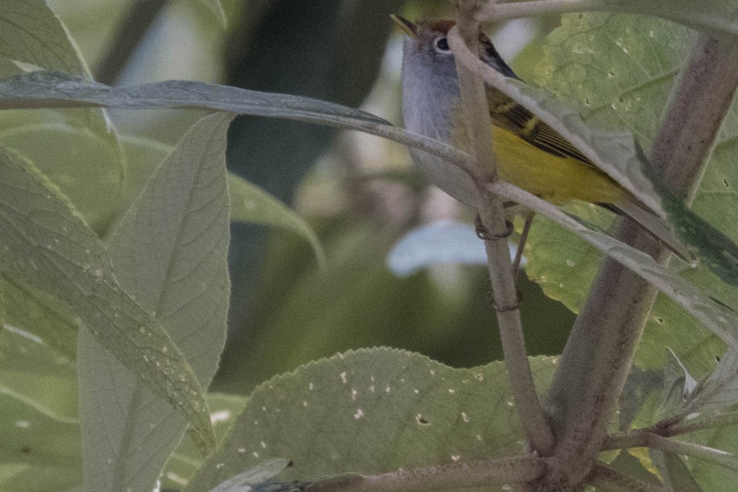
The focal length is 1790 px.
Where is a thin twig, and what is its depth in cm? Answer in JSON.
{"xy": [494, 240], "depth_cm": 44.4}
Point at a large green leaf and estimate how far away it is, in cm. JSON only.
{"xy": [651, 65], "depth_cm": 53.6}
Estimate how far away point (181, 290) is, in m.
0.500
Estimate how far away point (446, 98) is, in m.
0.749
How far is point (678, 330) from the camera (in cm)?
53.8
